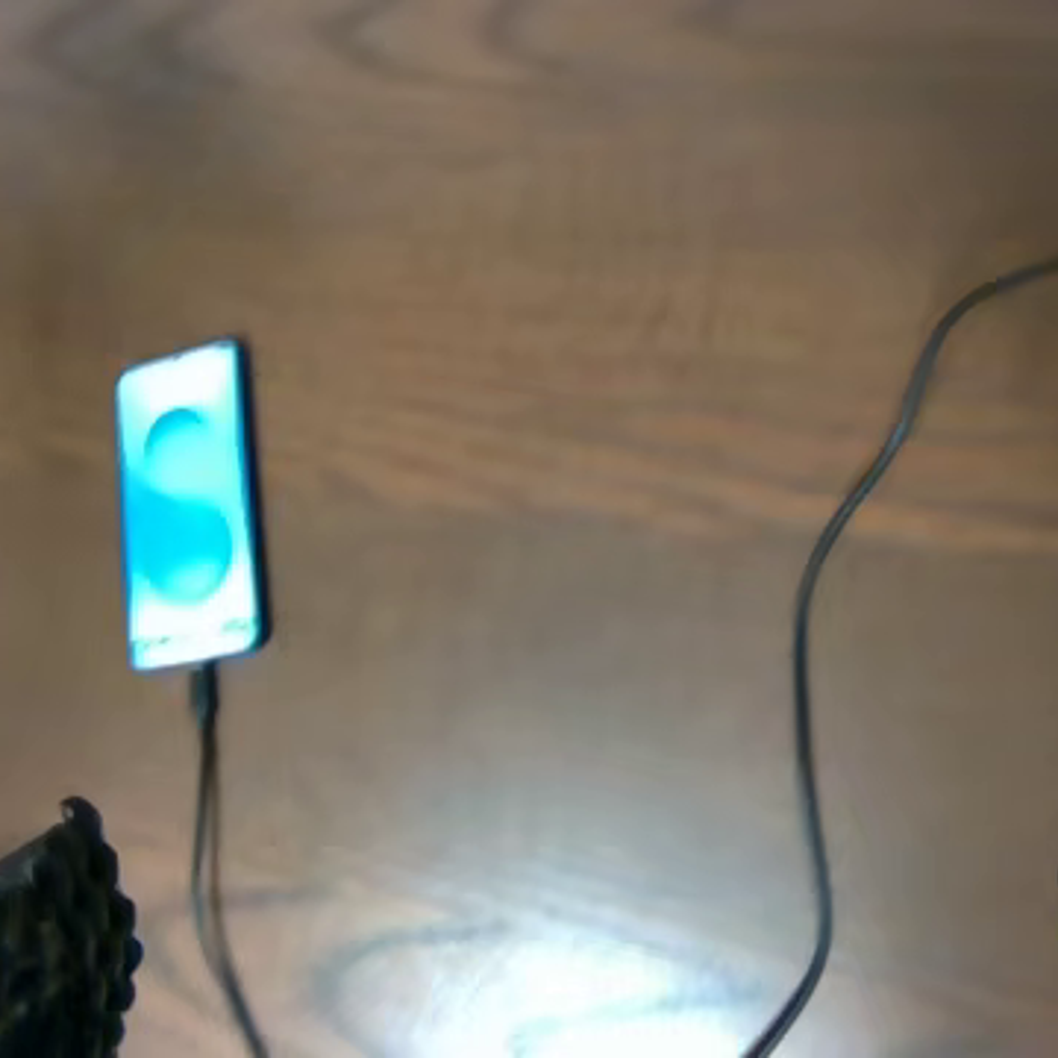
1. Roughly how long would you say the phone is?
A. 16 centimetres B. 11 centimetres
A
